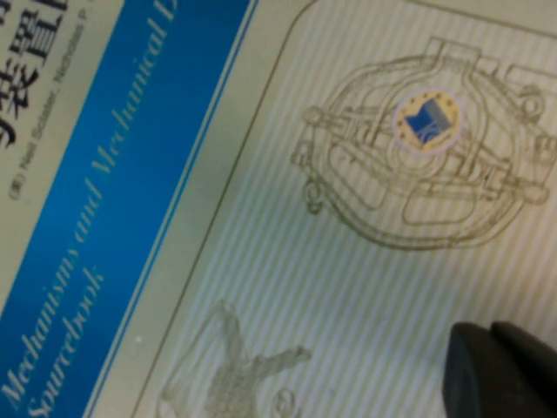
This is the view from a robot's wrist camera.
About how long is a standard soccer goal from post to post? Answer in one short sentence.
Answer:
A standard soccer goal is about 7.32 metres wide between the posts.
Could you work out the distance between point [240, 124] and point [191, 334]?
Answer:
65 millimeters
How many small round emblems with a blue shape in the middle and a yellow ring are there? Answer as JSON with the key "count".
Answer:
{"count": 1}
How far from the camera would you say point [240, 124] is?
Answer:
160 millimeters
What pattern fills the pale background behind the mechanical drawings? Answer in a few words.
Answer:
Thin parallel stripes
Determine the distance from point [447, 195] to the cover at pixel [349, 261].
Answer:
32 millimeters
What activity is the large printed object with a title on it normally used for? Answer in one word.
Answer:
Reading
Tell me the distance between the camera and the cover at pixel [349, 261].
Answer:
146 millimeters
